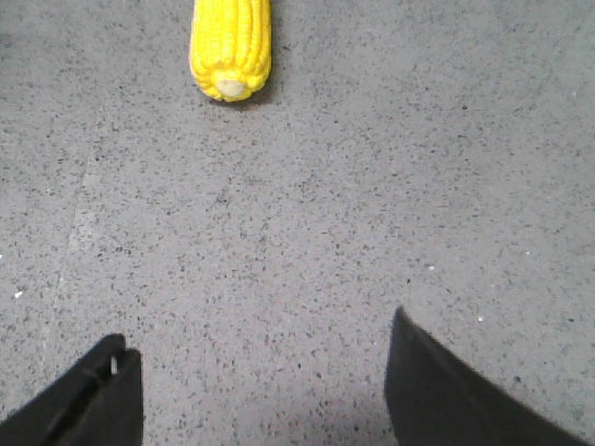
wrist view, fingers at the corn, up or down? Up.
In order to align with the corn, should the arm translate left or right? Left.
What is the depth gap between the gripper fingertips and the corn, along the approach direction only? 24.9 cm.
